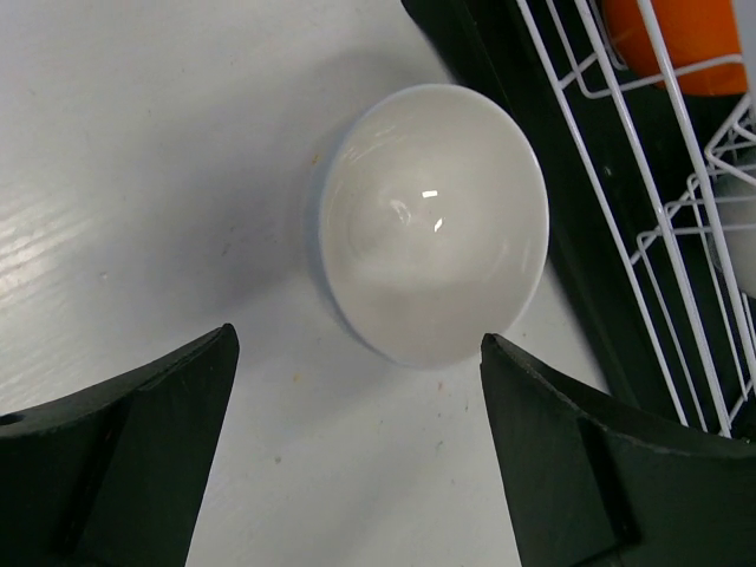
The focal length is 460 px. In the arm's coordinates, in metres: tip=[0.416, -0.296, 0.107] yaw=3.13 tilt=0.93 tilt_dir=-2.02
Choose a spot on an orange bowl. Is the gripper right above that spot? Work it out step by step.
Orange bowl: pixel (699, 30)
Spot straight below the gripper: (277, 311)
Gap right in the image ~ 0.132 m
Gap up in the image ~ 0.117 m
Image right, in the arm's axes = (cos(yaw), sin(yaw)) = (cos(3.13), sin(3.13)) = (-1.000, 0.012)
Image up, in the arm's axes = (-sin(yaw), cos(yaw)) = (-0.012, -1.000)
Move = gap right * image right + gap up * image up = 0.132 * (-1.000, 0.012) + 0.117 * (-0.012, -1.000) = (-0.133, -0.115) m
Goal = tip + move = (0.416, -0.296) + (-0.133, -0.115) = (0.283, -0.411) m
Length of the move = sqrt((-0.133)**2 + (-0.115)**2) = 0.176 m
Lined up (within 0.02 m)? 0.176 >= 0.02, so no
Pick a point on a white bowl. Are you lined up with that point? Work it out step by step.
White bowl: pixel (434, 212)
Spot straight below the gripper: (277, 311)
Gap right in the image ~ 0.085 m
Gap up in the image ~ 0.052 m
Image right, in the arm's axes = (cos(yaw), sin(yaw)) = (cos(3.13), sin(3.13)) = (-1.000, 0.012)
Image up, in the arm's axes = (-sin(yaw), cos(yaw)) = (-0.012, -1.000)
Move = gap right * image right + gap up * image up = 0.085 * (-1.000, 0.012) + 0.052 * (-0.012, -1.000) = (-0.086, -0.051) m
Goal = tip + move = (0.416, -0.296) + (-0.086, -0.051) = (0.330, -0.347) m
Length of the move = sqrt((-0.086)**2 + (-0.051)**2) = 0.100 m
Lined up (within 0.02 m)? 0.100 >= 0.02, so no
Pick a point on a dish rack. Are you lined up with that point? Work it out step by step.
Dish rack: pixel (680, 219)
Spot straight below the gripper: (277, 311)
Gap right in the image ~ 0.259 m
Gap up in the image ~ 0.054 m
Image right, in the arm's axes = (cos(yaw), sin(yaw)) = (cos(3.13), sin(3.13)) = (-1.000, 0.012)
Image up, in the arm's axes = (-sin(yaw), cos(yaw)) = (-0.012, -1.000)
Move = gap right * image right + gap up * image up = 0.259 * (-1.000, 0.012) + 0.054 * (-0.012, -1.000) = (-0.260, -0.051) m
Goal = tip + move = (0.416, -0.296) + (-0.260, -0.051) = (0.156, -0.347) m
Length of the move = sqrt((-0.260)**2 + (-0.051)**2) = 0.265 m
Lined up (within 0.02 m)? 0.265 >= 0.02, so no
